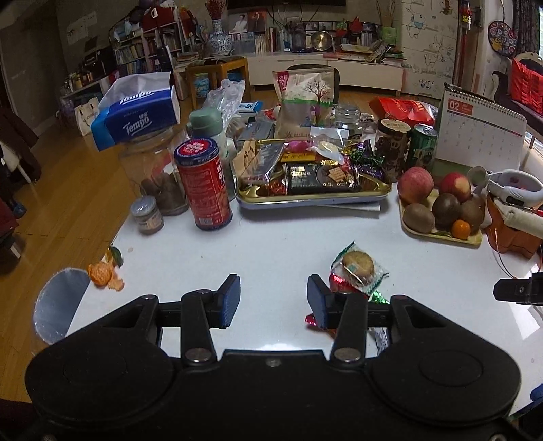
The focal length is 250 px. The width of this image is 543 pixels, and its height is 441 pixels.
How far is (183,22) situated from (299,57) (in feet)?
4.334

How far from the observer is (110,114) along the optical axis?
339 mm

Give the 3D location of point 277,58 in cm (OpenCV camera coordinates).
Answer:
(3.0, -147.2, 196.0)

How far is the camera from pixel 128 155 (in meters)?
0.404

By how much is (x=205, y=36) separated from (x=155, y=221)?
97.36 inches

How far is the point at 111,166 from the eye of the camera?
138.4 cm

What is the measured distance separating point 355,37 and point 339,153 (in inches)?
93.58

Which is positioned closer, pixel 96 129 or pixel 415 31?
pixel 96 129

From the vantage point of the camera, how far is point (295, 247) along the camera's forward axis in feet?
1.378

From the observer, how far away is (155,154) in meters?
0.405

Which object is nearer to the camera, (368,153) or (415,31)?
(368,153)

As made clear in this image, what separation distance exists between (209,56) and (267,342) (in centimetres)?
255.2

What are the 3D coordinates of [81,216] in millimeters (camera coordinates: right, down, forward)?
(-991, -22, 1026)

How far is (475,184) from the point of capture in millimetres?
429

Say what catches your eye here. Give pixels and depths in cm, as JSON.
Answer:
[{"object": "wrapped round cookie", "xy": [358, 268], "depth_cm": 35.2}, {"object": "red can", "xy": [204, 183], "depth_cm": 38.8}, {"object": "red wrapped candy", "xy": [343, 285], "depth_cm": 32.2}, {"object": "gold tray", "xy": [316, 198], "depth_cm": 43.4}]

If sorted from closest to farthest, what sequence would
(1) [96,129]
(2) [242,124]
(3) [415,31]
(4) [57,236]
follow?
(1) [96,129] < (2) [242,124] < (4) [57,236] < (3) [415,31]

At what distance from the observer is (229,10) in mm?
1936

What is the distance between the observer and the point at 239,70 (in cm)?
168.6
